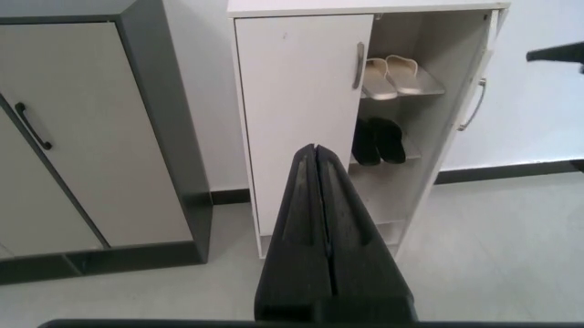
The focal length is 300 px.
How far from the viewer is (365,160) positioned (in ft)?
2.601

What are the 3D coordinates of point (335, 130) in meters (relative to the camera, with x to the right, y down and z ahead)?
(0.096, -0.081, 0.652)

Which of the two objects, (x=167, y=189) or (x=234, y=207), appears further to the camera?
(x=234, y=207)

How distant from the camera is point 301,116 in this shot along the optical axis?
2.009 feet

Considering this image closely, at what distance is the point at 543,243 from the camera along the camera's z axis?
1009 mm

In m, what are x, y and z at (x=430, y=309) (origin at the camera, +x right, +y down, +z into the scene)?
(0.401, 0.405, 0.868)

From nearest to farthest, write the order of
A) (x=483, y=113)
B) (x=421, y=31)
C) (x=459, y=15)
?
1. (x=459, y=15)
2. (x=421, y=31)
3. (x=483, y=113)

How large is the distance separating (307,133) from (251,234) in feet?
1.690

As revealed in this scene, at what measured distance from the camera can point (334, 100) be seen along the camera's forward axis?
0.600 meters

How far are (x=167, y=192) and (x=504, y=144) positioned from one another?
47.19 inches

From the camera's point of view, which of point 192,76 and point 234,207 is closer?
point 192,76

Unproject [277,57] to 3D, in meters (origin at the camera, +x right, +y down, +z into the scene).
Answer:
(-0.022, -0.190, 0.523)

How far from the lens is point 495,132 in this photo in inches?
43.59

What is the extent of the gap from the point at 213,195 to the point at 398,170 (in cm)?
64.3

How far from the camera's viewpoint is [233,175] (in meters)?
1.060

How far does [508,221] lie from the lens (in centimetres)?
106.5

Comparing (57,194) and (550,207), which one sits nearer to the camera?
(57,194)

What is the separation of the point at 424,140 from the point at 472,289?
488mm

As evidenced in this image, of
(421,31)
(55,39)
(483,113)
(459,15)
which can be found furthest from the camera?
(483,113)

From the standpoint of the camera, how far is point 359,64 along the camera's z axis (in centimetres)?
54.9

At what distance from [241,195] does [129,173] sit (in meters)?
0.497

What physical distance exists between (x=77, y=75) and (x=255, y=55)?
299 mm

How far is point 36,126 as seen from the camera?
0.566 m
